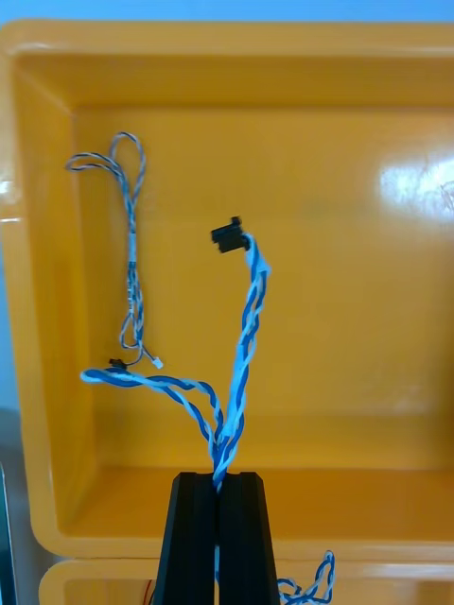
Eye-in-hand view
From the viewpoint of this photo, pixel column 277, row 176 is 250 mm away.
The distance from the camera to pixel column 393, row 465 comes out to 296 mm.
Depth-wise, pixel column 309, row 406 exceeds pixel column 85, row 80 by 79 mm.
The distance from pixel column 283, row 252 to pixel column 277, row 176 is 51 mm.
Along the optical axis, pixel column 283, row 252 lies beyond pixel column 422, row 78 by 58 mm.
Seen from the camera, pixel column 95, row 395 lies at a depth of 284 mm.
